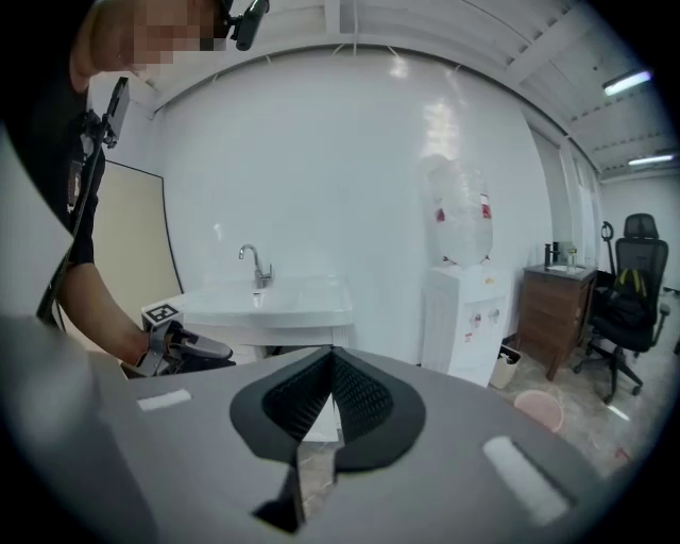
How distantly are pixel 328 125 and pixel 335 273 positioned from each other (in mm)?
977

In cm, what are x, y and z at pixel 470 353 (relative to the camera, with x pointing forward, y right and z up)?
(54.1, 59.6, -37.2)

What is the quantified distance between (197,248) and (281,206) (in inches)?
28.69

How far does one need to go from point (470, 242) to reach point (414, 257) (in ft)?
1.280

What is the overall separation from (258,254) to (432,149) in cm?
136.4

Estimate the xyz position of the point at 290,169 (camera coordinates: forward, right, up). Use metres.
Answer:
(0.889, -0.284, 0.629)

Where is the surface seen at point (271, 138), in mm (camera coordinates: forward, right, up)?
(859, -435, 886)

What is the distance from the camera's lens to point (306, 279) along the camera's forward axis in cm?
92.9

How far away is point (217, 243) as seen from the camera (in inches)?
37.73

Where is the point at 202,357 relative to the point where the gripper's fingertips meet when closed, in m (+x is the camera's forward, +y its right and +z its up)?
(0.078, -0.198, -0.082)

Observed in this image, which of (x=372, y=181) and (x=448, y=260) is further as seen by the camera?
(x=372, y=181)

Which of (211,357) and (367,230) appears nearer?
(211,357)

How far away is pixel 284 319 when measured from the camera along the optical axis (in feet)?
1.546

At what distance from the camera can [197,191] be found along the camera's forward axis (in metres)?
0.910

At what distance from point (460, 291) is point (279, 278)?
945 mm

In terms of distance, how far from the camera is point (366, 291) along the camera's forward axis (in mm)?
971

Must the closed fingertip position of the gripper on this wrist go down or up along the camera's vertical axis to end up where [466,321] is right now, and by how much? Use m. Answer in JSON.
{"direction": "down", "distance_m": 0.157}

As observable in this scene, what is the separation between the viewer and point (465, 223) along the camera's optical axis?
54.3 centimetres

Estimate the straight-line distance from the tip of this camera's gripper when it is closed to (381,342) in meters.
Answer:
1.064

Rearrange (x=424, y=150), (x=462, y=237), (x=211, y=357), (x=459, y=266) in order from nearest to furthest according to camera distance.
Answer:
(x=211, y=357) < (x=462, y=237) < (x=459, y=266) < (x=424, y=150)

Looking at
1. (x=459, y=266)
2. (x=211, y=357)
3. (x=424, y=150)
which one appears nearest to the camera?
(x=211, y=357)

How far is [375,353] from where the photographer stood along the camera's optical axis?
40.56 inches

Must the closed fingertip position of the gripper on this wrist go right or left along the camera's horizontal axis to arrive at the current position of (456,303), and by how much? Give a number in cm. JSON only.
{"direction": "right", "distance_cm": 48.0}

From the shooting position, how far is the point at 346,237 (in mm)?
933

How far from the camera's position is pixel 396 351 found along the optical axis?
3.361ft

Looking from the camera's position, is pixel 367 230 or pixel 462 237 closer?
pixel 462 237

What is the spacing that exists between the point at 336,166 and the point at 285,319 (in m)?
0.901
